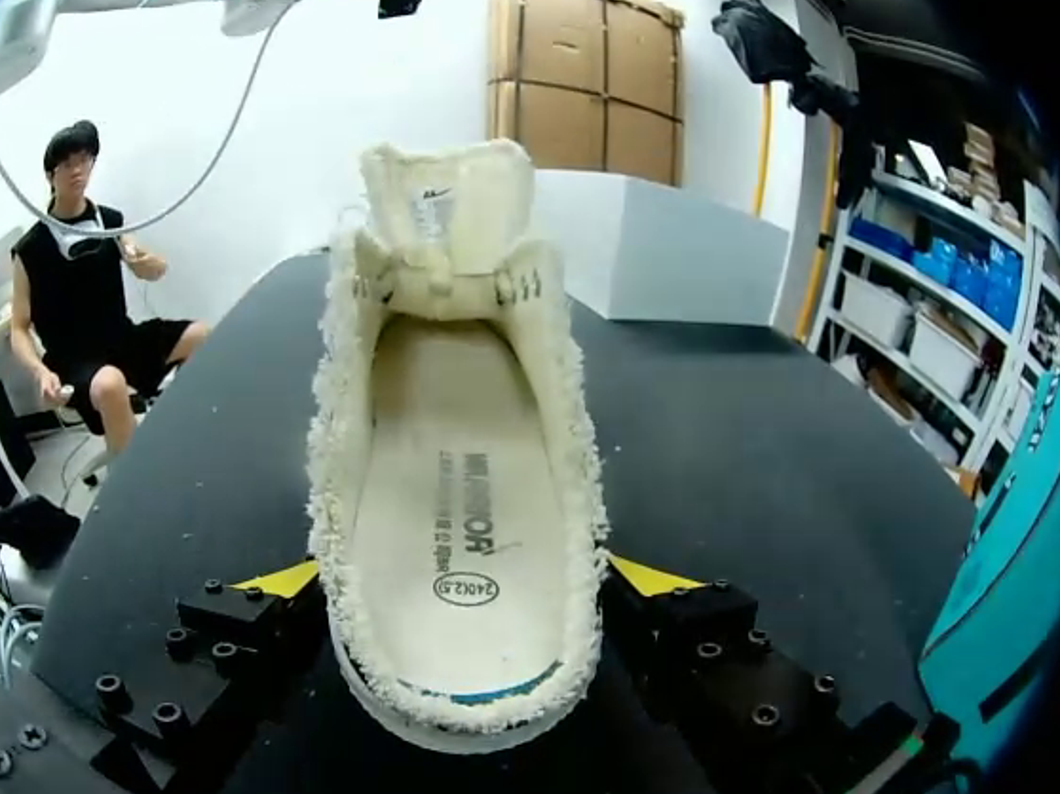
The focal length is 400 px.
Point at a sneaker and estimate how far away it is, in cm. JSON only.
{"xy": [458, 504], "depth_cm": 12.2}
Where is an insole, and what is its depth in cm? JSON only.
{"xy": [458, 559], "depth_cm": 10.8}
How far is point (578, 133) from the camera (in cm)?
113.5
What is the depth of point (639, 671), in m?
0.077
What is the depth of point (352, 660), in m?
0.075
